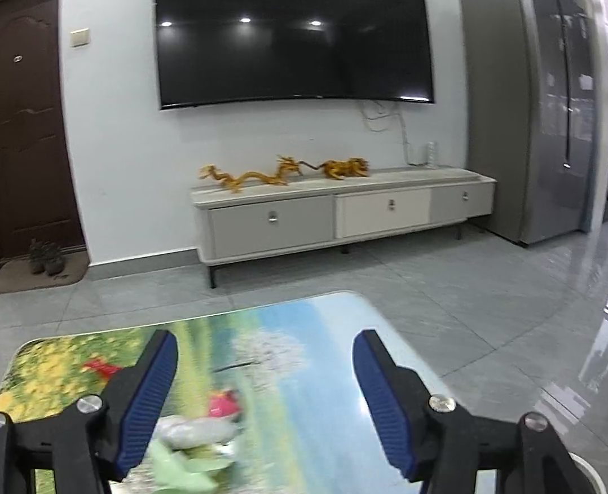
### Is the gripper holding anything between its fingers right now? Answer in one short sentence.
No, its fingers are wide open and not holding anything.

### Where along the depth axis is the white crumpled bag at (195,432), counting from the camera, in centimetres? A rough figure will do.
The white crumpled bag at (195,432) lies at roughly 29cm from the camera.

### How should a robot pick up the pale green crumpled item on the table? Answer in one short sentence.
Pinch a raised fold gently and lift slowly, since it looks thin and flimsy.

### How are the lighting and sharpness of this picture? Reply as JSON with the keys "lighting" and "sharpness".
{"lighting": "bright enough indoors, with reflections on shiny surfaces", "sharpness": "somewhat soft"}

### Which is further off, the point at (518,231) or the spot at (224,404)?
Of the point at (518,231) and the spot at (224,404), the one sitting further away is the point at (518,231).

